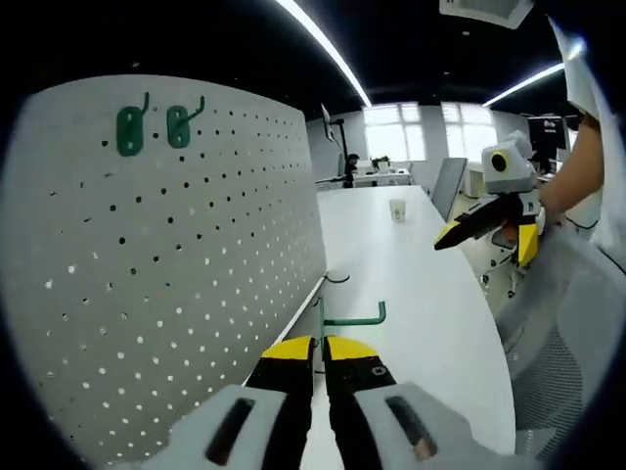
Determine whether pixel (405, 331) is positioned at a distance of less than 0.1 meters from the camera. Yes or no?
No.

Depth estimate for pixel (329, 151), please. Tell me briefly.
The depth is 5.151 meters.

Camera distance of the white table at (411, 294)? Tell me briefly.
Its depth is about 0.365 meters.

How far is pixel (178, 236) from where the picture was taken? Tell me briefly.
I'd estimate 0.155 meters.

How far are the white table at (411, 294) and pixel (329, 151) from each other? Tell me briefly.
5.377 meters or so.

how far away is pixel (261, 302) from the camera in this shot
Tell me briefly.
Its depth is about 0.268 meters.

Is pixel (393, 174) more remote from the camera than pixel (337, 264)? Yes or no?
Yes.

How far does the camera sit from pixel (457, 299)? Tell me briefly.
Estimated at 0.313 meters.

